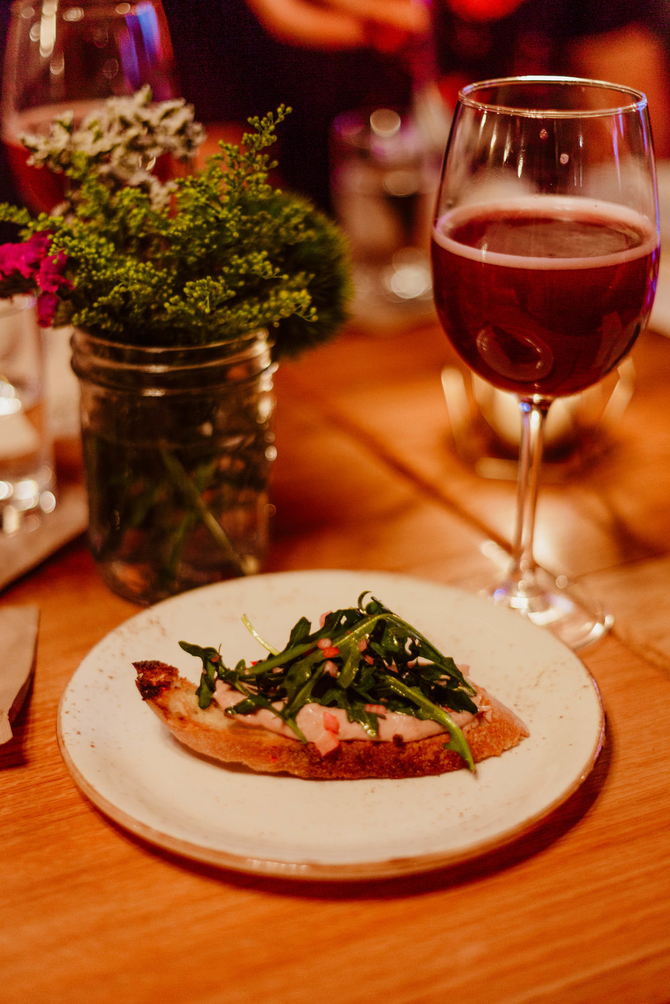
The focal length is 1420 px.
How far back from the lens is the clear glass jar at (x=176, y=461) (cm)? 59.8cm
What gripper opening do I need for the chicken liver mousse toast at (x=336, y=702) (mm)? 58mm
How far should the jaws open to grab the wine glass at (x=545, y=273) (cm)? 8.6cm
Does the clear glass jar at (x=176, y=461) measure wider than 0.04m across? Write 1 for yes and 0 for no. 1
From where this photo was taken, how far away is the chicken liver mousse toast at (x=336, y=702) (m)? 0.496m
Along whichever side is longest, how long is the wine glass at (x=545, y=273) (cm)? 21.6cm
